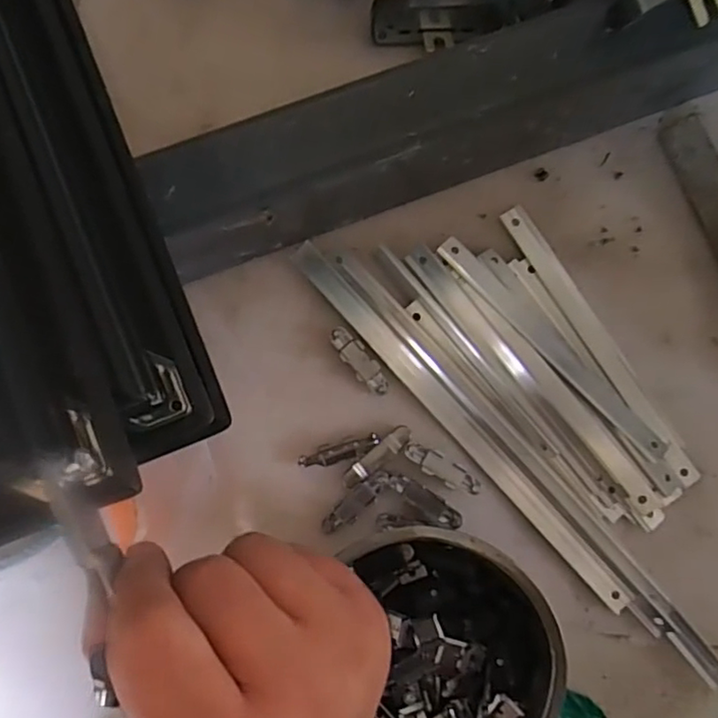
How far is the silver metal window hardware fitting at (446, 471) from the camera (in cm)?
43.2
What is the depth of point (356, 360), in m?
0.44
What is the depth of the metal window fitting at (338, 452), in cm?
43.5
